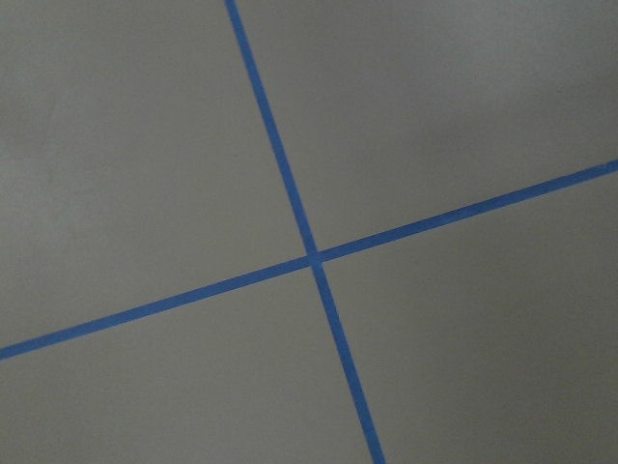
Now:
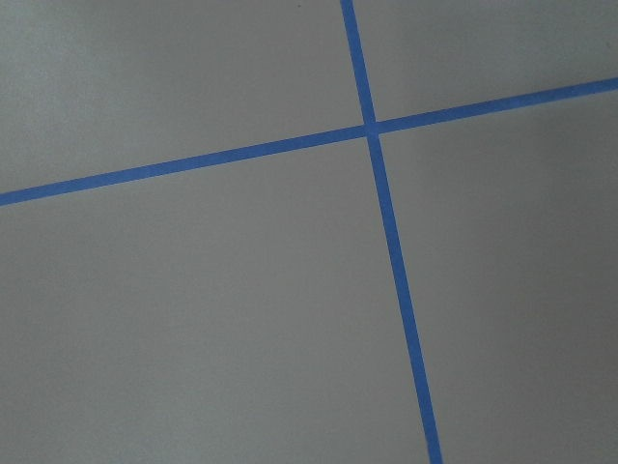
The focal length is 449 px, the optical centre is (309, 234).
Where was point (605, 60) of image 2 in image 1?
[524, 170]
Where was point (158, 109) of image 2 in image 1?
[118, 261]
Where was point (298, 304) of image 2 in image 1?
[262, 436]
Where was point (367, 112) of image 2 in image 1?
[309, 243]
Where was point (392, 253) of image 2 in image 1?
[347, 376]
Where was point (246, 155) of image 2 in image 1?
[201, 295]
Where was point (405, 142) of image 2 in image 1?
[347, 267]
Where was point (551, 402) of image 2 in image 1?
out of view
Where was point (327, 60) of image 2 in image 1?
[268, 199]
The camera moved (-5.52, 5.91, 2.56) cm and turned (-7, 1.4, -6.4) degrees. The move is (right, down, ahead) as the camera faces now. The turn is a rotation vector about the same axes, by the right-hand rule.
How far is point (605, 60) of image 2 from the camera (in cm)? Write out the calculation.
Match in image 1: (524, 170)
Lens distortion: small
Corrected for the turn = (524, 170) rotated by (7, -1.4, 6.4) degrees = (524, 138)
Disparity in x = 524 - 605 = -81 px
Pixels from centre = 524 - 309 = 215 px
Depth = (focal length × move right - pixels from centre × move ahead) / disparity = (449 × (-5.52) - 215 × 2.56) / (-81) = (-2478.48 - 550.4) / (-81) = -3028.88 / (-81) = 37.4 cm
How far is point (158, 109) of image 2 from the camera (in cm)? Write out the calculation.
Match in image 1: (118, 261)
Lens distortion: small
Corrected for the turn = (118, 261) rotated by (7, -1.4, 6.4) degrees = (106, 184)
Disparity in y = 184 - 109 = 75 px
Pixels from centre = 184 - 234 = -50 px
Depth = (focal length × move down - pixels from centre × move ahead) / disparity = (449 × 5.91 - (-50) × 2.56) / 75 = (2653.59 - (-128)) / 75 = 2781.59 / 75 = 37.1 cm
